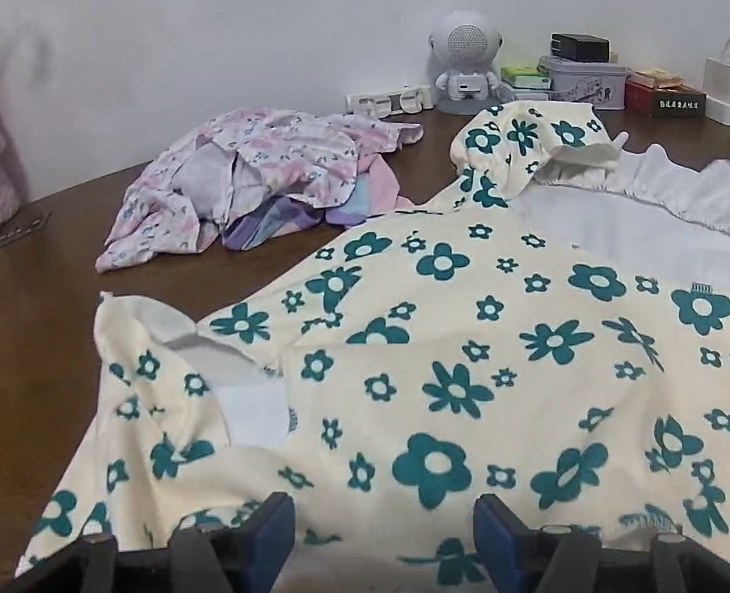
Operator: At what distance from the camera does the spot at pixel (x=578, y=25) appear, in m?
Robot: 0.625 m from the camera.
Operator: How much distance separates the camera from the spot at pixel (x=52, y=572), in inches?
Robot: Estimated at 2.9 in.
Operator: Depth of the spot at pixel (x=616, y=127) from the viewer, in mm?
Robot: About 552 mm from the camera.
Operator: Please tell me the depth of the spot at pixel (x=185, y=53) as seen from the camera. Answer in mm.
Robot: 615 mm or so.
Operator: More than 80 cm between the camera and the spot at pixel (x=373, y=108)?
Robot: no
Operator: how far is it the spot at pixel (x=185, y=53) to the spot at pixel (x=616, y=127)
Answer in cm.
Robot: Around 54.2 cm, point to point.
